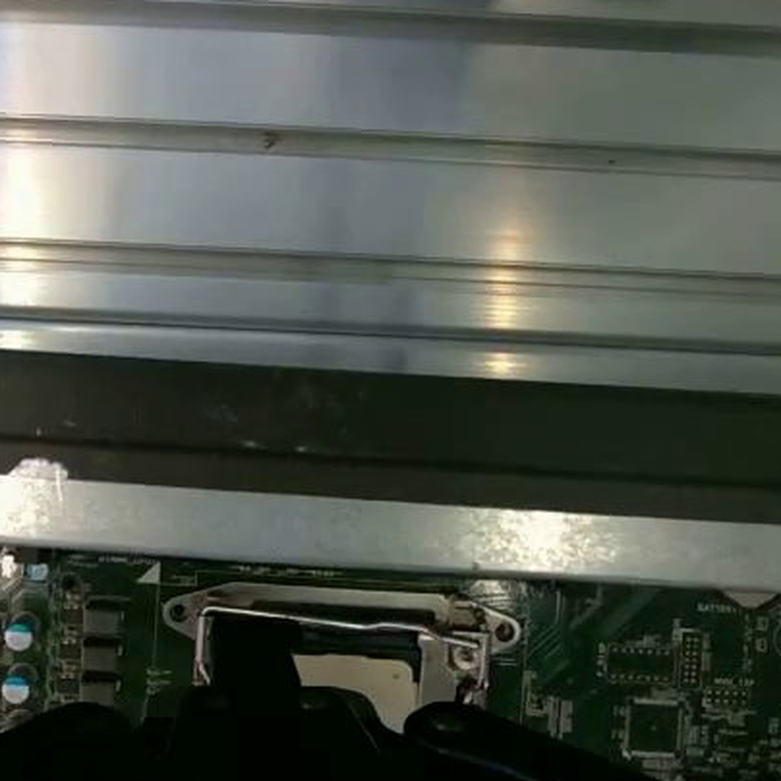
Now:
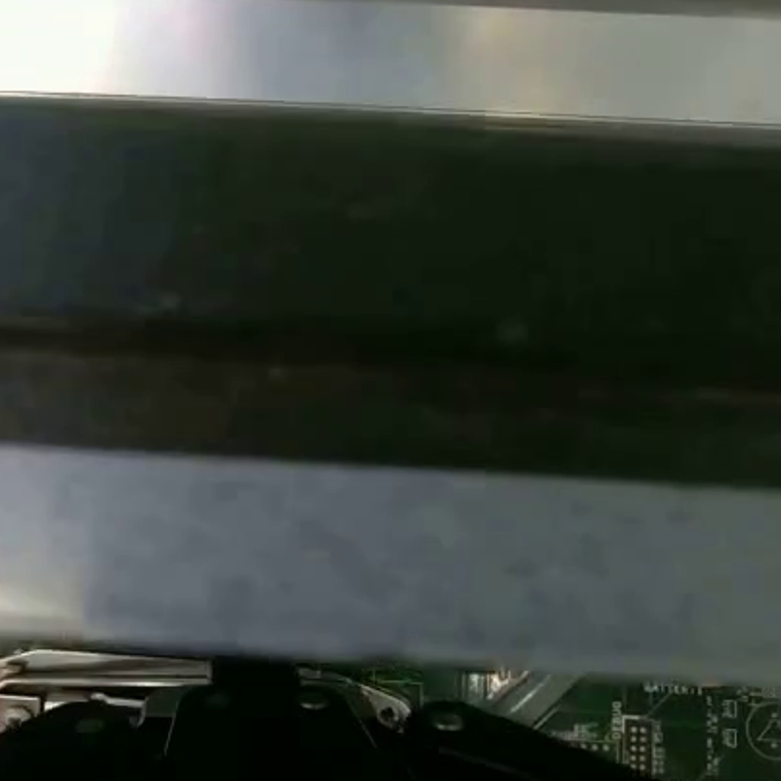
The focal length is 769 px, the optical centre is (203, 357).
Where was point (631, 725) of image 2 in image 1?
[686, 636]
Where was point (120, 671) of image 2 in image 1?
[298, 598]
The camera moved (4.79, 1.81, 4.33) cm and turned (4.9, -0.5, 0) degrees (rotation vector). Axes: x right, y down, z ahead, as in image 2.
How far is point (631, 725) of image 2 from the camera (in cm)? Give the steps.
Match in image 1: (686, 636)
Lens distortion: small
With the camera's turn undone = (686, 636) rotated by (-4.9, 0.5, 0) degrees = (713, 715)
Disparity in x = 713 - 631 = 82 px
Pixels from centre = 713 - 203 = 510 px
Depth = (focal length × move right - pixels from centre × move ahead) / disparity = (769 × 4.79 - 510 × 4.33) / 82 = (3683.51 - 2208.3) / 82 = 1475.21 / 82 = 18.0 cm
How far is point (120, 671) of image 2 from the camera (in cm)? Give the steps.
Match in image 1: (298, 598)
Lens distortion: small
With the camera's turn undone = (298, 598) rotated by (-4.9, 0.5, 0) degrees = (308, 673)
Disparity in x = 308 - 120 = 188 px
Pixels from centre = 308 - 203 = 105 px
Depth = (focal length × move right - pixels from centre × move ahead) / disparity = (769 × 4.79 - 105 × 4.33) / 188 = (3683.51 - 454.65) / 188 = 3228.86 / 188 = 17.2 cm
